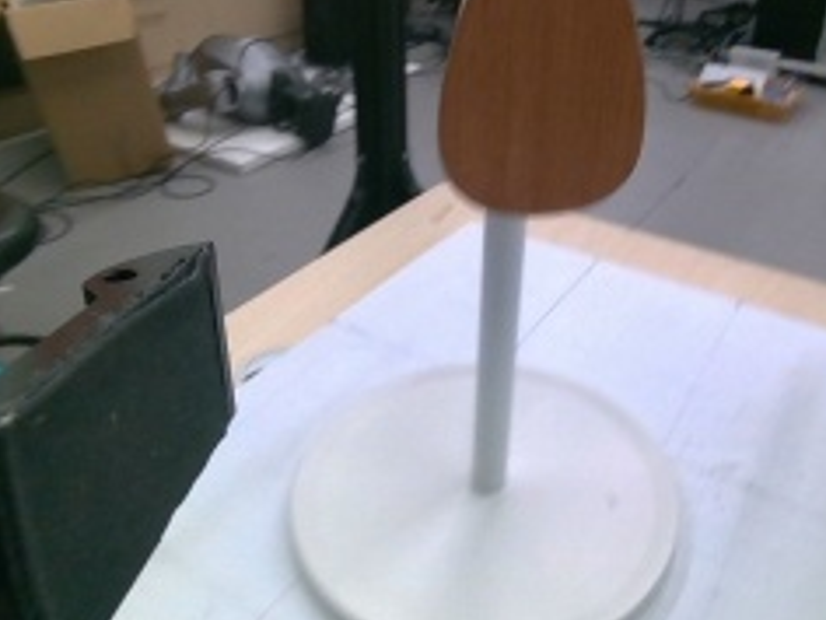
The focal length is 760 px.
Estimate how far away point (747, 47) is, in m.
3.558
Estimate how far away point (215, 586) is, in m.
0.365
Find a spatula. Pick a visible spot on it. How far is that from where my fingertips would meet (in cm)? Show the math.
Where the fingertips would meet: at (579, 285), depth ≈ 11.4 cm
Spatula: at (544, 40), depth ≈ 26.3 cm
Forward = object depth - fingertip depth = 26.3 - 11.4 = 14.9 cm
Right of the fingertips ≈ 0.1 cm
Down from the fingertips ≈ -7.5 cm
Straight-line distance = sqrt(forward^2 + right^2 + down^2) = sqrt(14.9^2 + 0.1^2 + (-7.5)^2) = 16.7 cm
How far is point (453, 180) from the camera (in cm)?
28.0
